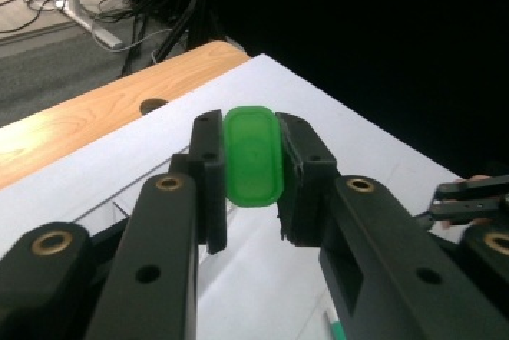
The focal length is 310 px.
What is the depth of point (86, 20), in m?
1.632
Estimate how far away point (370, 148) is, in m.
0.480
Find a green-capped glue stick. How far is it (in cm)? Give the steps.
Pixel: (253, 155)
Opposite edges: (253, 106), (253, 207)
Span in pixels = 207 - 106 = 101 px
Actual span ≈ 3.1 cm
Depth = focal length · actual span / span in pixels = 310 · 3.1 / 101 = 9.5 cm
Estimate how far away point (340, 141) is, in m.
0.474
